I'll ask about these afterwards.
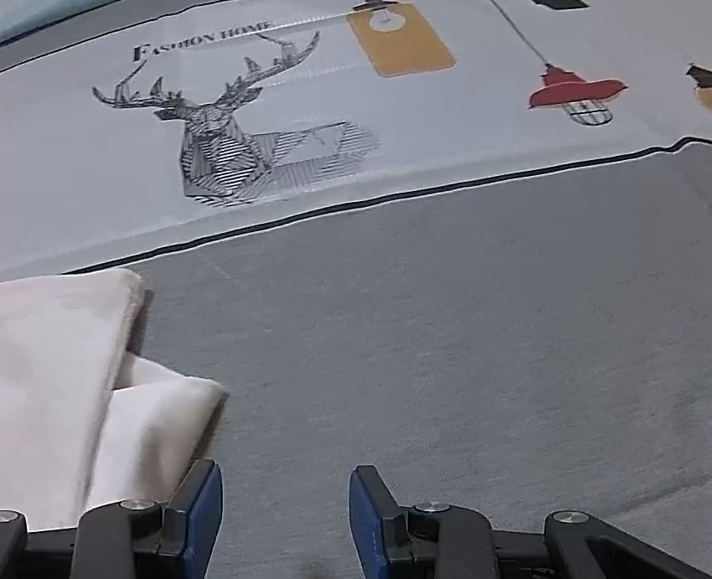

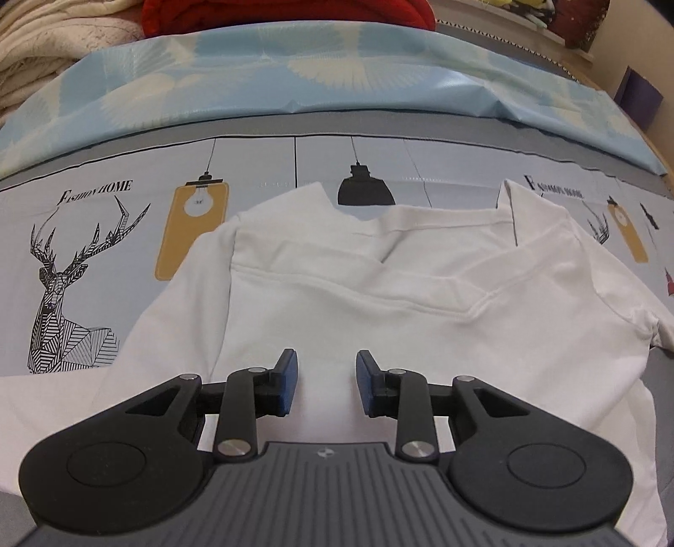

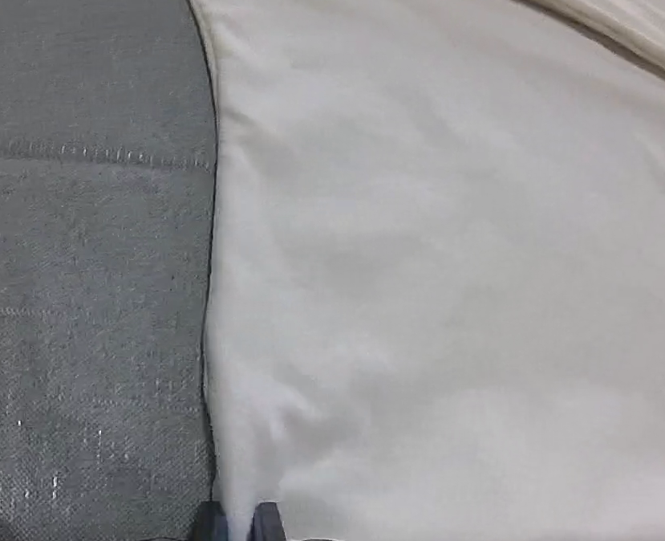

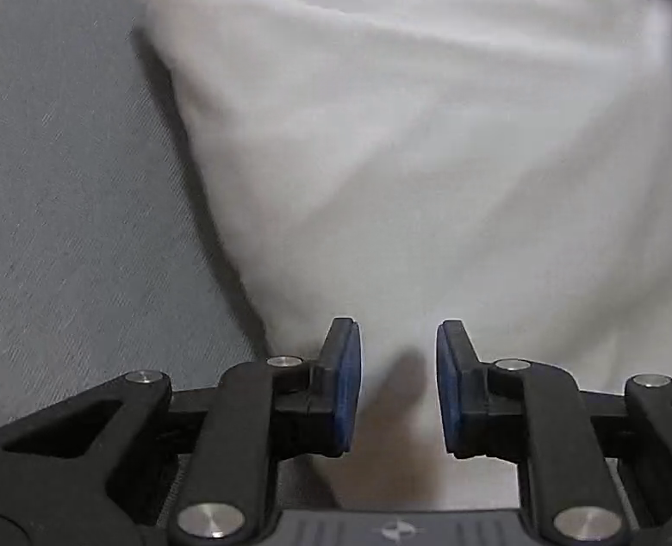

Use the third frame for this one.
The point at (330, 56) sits 24.4 cm from the camera.
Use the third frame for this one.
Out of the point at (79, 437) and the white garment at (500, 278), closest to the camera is the point at (79, 437).
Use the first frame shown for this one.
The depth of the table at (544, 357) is 27.9 cm.
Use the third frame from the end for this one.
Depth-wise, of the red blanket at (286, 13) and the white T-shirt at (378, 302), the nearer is the white T-shirt.
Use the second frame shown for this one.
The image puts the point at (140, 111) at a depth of 34.8 cm.
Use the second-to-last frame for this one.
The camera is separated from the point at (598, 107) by 29.6 cm.
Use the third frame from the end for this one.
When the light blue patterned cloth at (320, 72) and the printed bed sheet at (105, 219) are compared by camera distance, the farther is the light blue patterned cloth.
